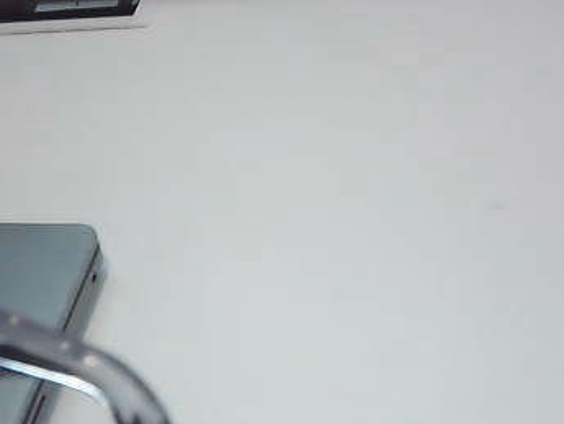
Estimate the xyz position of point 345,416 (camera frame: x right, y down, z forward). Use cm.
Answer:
(2.2, 7.0, 25.1)

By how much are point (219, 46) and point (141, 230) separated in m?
0.168

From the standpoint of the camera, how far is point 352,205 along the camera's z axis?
337 mm

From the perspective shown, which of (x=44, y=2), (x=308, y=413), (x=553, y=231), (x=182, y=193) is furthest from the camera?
(x=44, y=2)

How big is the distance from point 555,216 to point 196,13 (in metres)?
0.280

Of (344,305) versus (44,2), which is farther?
(44,2)

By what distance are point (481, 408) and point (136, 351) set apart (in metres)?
0.128

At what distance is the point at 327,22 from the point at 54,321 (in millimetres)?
277

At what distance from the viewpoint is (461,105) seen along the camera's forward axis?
1.274ft

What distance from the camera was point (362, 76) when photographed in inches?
16.52

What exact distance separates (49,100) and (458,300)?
266 millimetres

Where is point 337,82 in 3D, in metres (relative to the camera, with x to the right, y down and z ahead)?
(0.030, -0.070, 0.418)

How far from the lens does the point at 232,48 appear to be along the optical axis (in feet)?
1.504

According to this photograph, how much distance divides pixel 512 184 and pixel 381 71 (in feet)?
0.382

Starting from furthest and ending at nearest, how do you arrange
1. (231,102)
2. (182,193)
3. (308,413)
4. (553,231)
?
(231,102) → (182,193) → (553,231) → (308,413)

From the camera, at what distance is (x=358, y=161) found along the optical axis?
36.1 cm

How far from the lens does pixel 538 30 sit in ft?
1.441

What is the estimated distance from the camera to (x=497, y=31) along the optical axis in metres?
0.442

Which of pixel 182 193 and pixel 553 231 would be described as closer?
pixel 553 231

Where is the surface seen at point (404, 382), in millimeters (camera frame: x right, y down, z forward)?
(43, 60, 260)

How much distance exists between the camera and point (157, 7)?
1.674 feet

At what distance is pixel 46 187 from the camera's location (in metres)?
0.367

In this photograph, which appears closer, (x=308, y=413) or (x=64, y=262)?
(x=308, y=413)
